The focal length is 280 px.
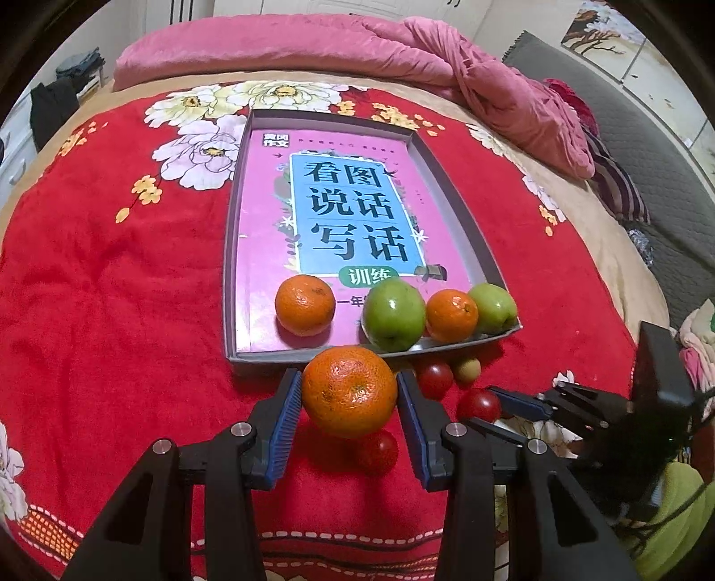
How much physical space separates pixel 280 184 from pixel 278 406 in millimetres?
222

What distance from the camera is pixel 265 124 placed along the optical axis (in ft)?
0.923

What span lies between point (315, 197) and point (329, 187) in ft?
0.079

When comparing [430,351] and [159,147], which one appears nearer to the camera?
[430,351]

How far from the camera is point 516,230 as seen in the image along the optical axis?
32.7 cm

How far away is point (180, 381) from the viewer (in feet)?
0.486

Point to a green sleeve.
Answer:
(685, 530)

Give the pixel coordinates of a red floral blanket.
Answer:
(111,290)

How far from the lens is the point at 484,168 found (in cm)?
38.0

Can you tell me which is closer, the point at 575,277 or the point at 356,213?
the point at 356,213

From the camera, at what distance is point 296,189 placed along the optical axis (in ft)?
0.813

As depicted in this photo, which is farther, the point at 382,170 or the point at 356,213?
the point at 382,170

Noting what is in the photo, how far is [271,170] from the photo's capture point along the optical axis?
25.3cm

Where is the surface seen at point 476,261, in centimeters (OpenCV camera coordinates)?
(12.5, -4.5, 25.7)

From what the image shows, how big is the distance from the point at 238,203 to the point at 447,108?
63.4cm

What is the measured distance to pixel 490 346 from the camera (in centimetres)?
22.9

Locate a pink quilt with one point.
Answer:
(402, 49)

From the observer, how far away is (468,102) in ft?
1.881

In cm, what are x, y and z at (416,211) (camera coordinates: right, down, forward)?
(6.9, -10.2, 28.0)

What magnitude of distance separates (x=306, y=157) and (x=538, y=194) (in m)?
0.420
